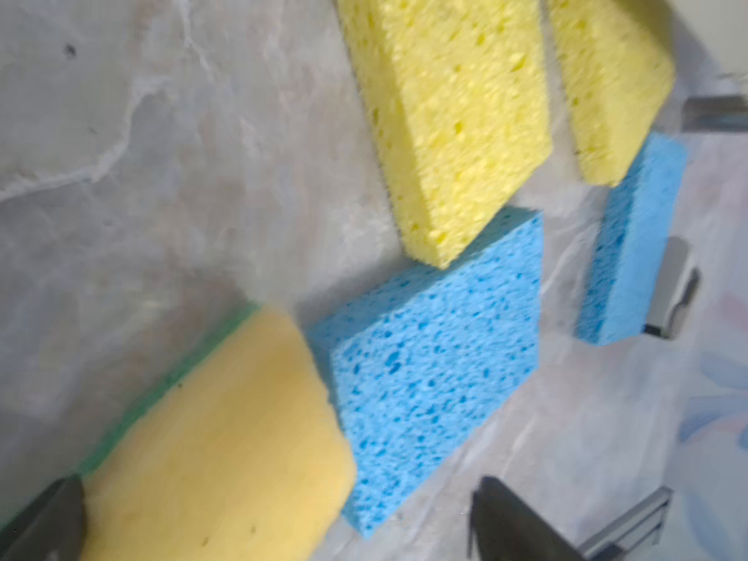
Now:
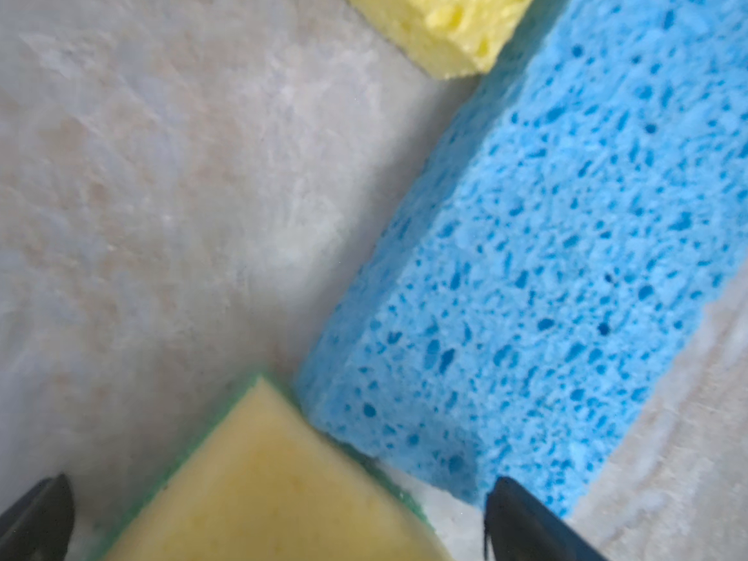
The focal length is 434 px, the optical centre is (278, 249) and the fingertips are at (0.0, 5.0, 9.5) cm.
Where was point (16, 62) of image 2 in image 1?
[230, 131]
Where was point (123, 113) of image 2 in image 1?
[268, 194]
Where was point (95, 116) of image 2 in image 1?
[253, 187]
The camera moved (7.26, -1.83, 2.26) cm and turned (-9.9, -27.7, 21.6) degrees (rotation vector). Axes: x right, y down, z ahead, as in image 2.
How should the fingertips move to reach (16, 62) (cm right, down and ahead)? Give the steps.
Match in image 1: (230, 131)
Lens distortion: small
Corrected for the turn = (230, 131) rotated by (9.9, 27.7, -21.6) degrees = (385, 27)
Parallax in x = 385 - 16 = 369 px
Pixels from centre = 385 - 278 = 107 px
Depth = (focal length * move right - pixels from centre * move ahead) / parallax = (434 * 7.26 - 107 * 2.26) / 369 = (3150.84 - 241.82) / 369 = 2909.02 / 369 = 7.9 cm
Right of the camera ~ -4.8 cm
Down from the camera ~ -3.2 cm
From the fingertips = (right, down, depth) - fingertips = (-4.8, -3.2, 7.9) - (0.0, 5.0, 9.5) = (-4.8, -8.2, -1.6) cm
Between the fingers? no
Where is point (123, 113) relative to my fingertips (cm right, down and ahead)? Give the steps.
Match in image 1: (268, 194)
Lens distortion: small
Corrected for the turn = (268, 194) rotated by (9.9, 27.7, -21.6) degrees = (452, 71)
Parallax in x = 452 - 123 = 329 px
Pixels from centre = 452 - 278 = 174 px
Depth = (focal length * move right - pixels from centre * move ahead) / parallax = (434 * 7.26 - 174 * 2.26) / 329 = (3150.84 - 393.24) / 329 = 2757.6 / 329 = 8.4 cm
Right of the camera = (x - centre x) * depth / focal length = (123 - 278) * 8.4 / 434 = -3.0 cm
Down from the camera = (y - centre y) * depth / focal length = (113 - 249) * 8.4 / 434 = -2.6 cm
From the fingertips = (right, down, depth) - fingertips = (-3.0, -2.6, 8.4) - (0.0, 5.0, 9.5) = (-3.0, -7.6, -1.1) cm
Between the fingers? no
